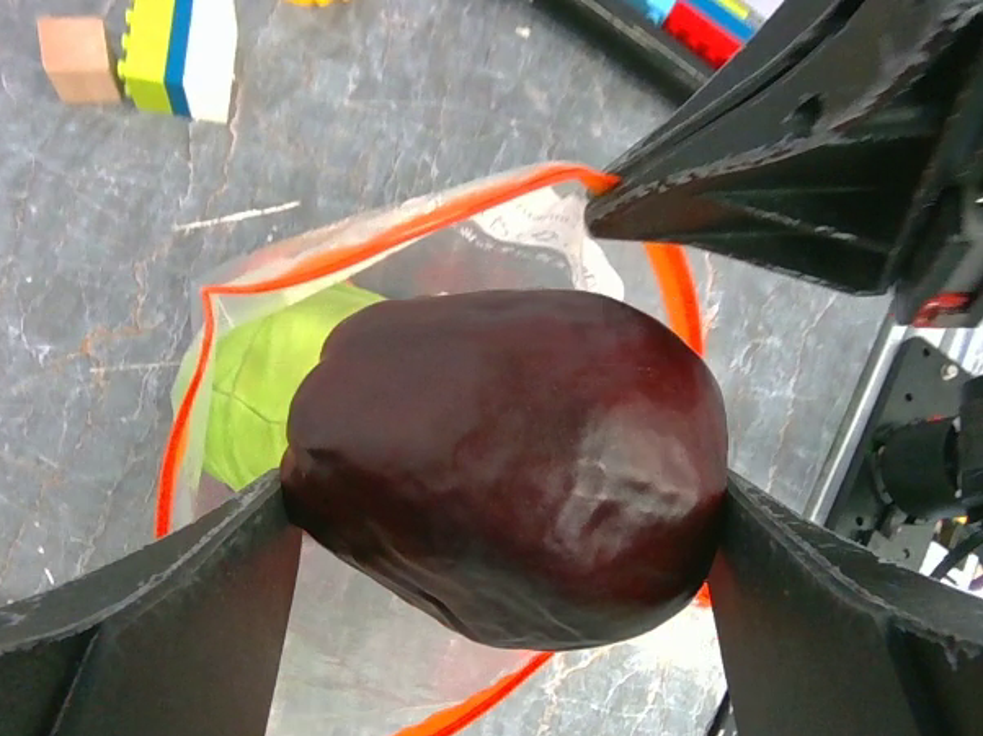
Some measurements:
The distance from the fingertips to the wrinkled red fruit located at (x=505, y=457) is four centimetres.
